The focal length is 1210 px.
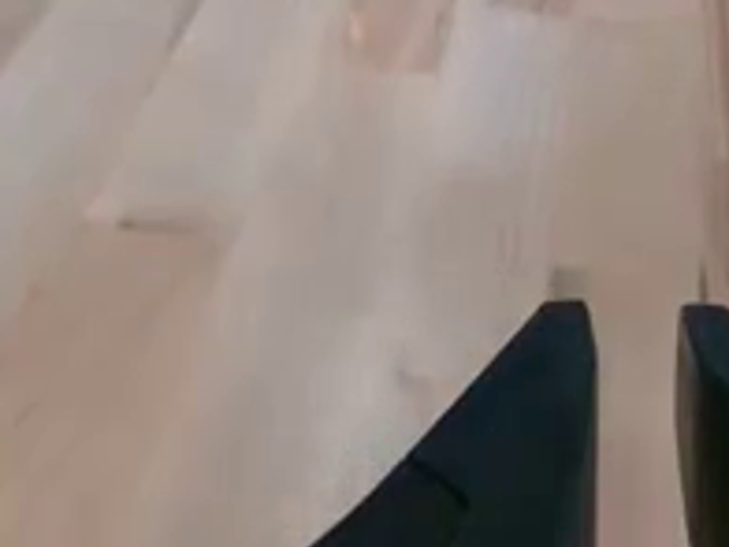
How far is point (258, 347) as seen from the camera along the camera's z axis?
32.2 centimetres

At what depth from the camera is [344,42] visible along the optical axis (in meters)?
0.42

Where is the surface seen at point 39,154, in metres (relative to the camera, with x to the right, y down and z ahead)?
(-0.093, -0.035, 0.368)

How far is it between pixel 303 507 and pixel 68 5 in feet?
0.69

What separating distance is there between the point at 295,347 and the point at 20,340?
67 millimetres

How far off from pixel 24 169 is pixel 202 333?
82 mm

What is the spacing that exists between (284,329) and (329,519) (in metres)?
0.06

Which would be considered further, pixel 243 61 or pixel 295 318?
pixel 243 61

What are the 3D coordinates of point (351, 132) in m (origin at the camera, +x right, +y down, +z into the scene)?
(-0.003, -0.044, 0.383)

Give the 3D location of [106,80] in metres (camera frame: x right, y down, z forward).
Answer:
(-0.080, -0.061, 0.394)

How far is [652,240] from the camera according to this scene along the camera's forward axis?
1.166ft

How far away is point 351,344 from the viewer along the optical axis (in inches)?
12.73

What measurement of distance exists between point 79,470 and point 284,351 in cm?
5.7

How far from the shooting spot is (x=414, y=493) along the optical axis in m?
0.07

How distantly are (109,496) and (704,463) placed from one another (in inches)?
8.42

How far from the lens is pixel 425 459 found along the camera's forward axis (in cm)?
7.6

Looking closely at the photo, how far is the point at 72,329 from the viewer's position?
0.32 meters

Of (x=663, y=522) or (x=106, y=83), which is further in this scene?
(x=106, y=83)

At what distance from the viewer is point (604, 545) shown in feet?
0.93

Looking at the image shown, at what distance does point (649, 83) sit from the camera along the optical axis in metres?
0.41
